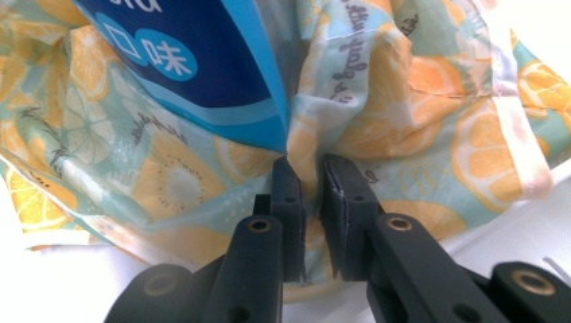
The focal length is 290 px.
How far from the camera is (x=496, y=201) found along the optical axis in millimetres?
96

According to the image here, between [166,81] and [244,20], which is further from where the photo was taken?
[166,81]

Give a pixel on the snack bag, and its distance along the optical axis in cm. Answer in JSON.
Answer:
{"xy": [204, 55], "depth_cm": 9.6}

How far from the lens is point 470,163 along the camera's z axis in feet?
0.345

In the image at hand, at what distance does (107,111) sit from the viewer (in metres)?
0.139

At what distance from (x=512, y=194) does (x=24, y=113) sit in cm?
22.2

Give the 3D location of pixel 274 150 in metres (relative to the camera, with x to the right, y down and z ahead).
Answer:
(-0.004, -0.004, 0.112)

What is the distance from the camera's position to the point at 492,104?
11.3 cm

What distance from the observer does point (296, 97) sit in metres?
0.089

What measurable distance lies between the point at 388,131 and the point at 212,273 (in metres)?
0.078

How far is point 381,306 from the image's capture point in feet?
0.219

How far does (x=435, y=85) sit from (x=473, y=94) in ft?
0.049

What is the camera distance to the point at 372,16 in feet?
0.279

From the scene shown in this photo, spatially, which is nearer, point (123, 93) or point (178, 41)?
point (178, 41)

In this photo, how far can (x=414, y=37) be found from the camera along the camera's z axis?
5.32 inches

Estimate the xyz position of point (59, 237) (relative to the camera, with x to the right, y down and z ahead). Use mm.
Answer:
(-118, 40, 153)

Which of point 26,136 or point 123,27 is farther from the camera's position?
point 26,136

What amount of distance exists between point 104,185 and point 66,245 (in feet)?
0.194
